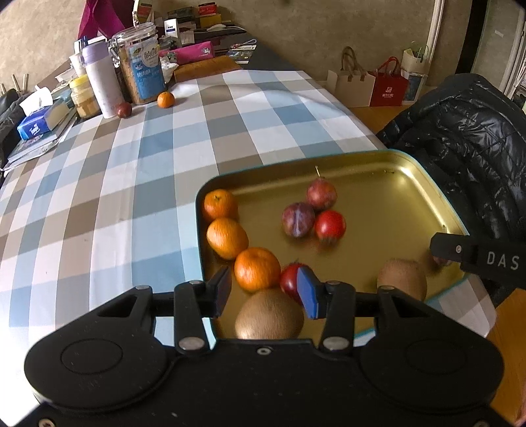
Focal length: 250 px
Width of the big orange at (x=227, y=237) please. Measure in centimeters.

3.5 cm

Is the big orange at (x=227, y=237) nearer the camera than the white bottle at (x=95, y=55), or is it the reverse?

The big orange

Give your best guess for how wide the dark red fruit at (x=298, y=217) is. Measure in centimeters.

3.5 cm

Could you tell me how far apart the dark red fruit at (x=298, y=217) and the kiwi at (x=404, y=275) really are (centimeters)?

12.1 cm

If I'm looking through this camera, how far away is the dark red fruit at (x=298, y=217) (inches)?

9.9 in

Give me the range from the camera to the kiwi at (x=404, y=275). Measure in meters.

0.194 m

